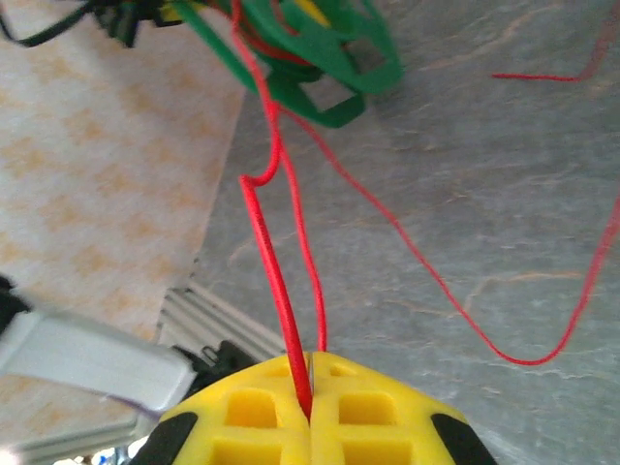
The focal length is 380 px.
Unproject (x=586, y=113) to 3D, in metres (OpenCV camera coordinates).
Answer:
(0.245, -0.104, 0.337)

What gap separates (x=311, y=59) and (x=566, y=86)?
0.240 m

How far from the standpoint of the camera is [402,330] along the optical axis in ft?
1.369

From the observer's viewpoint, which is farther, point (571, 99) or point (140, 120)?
point (140, 120)

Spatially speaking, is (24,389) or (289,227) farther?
(24,389)

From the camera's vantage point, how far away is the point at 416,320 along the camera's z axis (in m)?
0.409

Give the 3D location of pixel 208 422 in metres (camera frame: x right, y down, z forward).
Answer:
(-0.017, 0.032, 0.062)

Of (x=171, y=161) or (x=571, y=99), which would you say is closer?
(x=571, y=99)

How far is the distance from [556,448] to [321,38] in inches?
16.16

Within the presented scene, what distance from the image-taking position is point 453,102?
0.423 m

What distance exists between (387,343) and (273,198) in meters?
0.285

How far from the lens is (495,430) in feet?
1.120

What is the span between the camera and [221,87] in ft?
2.444

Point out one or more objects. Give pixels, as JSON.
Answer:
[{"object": "cables", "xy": [276, 281]}]

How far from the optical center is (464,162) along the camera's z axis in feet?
1.323

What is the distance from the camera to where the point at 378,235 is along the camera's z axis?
45.9 centimetres

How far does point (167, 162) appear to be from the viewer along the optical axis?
70.1 centimetres

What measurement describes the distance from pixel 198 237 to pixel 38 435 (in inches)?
16.85
